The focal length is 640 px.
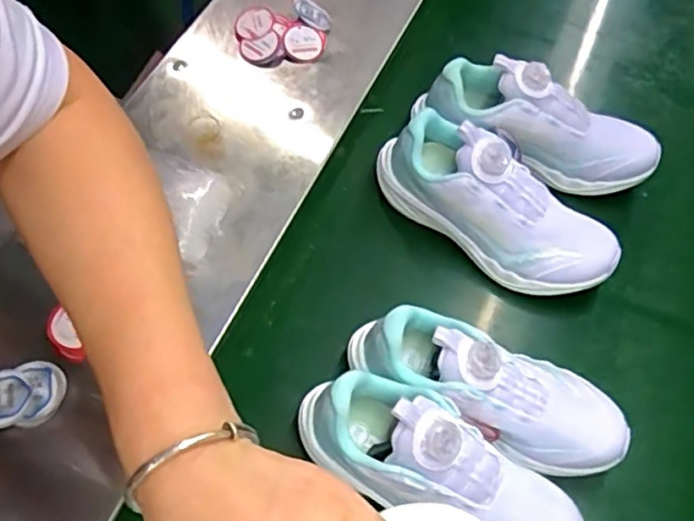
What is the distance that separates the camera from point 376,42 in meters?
0.795

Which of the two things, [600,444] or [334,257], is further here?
[334,257]

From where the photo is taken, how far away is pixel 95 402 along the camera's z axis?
0.838 metres

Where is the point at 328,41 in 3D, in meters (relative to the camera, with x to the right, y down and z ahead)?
(-0.022, -0.270, 0.782)

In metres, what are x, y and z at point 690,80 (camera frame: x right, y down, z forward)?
(0.437, -0.229, 0.813)

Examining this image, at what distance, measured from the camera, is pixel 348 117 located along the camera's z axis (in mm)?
737

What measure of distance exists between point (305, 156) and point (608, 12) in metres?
0.514

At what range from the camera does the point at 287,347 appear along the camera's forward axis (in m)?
0.614

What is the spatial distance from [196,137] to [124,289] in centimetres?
45.2

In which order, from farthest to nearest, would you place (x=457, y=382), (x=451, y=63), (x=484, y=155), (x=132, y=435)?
(x=451, y=63)
(x=484, y=155)
(x=457, y=382)
(x=132, y=435)

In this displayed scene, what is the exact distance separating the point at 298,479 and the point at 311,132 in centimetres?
50.6

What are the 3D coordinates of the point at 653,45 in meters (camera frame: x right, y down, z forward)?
(0.402, -0.282, 0.835)

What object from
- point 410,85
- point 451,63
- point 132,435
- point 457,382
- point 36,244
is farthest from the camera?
point 410,85

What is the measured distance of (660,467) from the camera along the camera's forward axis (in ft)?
1.869

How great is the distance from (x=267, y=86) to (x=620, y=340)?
18.73 inches

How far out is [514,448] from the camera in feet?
1.785

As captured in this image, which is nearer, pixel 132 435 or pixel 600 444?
pixel 132 435

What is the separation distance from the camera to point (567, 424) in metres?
0.528

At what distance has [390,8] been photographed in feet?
2.739

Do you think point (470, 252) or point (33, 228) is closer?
point (33, 228)

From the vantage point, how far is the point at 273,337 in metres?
0.616

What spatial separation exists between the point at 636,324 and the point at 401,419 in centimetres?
31.4

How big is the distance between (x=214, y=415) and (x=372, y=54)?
59.1cm
